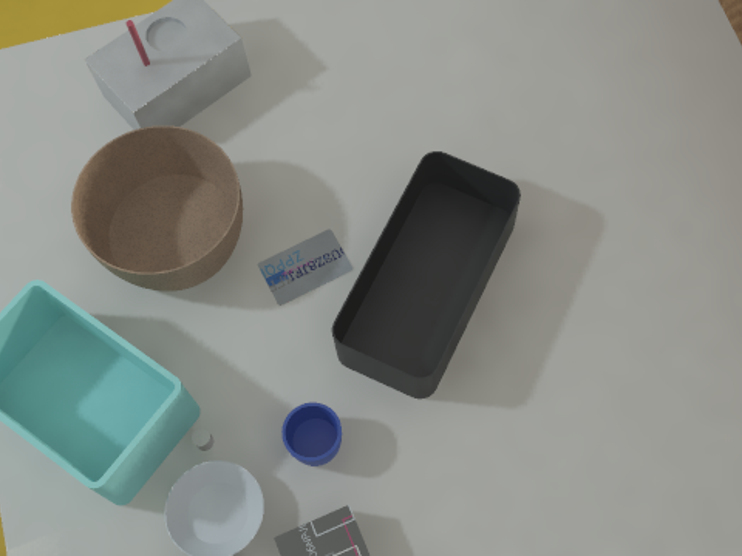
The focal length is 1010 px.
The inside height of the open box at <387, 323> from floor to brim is 2.6 inches.
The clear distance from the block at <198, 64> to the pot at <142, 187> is 1.0 inches.
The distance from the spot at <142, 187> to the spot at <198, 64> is 5.7 inches.
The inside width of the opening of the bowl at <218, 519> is 3.5 inches.
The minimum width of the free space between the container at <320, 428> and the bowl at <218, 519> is 1.6 inches.
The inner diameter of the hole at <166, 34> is 1.7 inches.
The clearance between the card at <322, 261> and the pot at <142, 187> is 1.1 inches.
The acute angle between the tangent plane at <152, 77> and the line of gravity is 90 degrees.
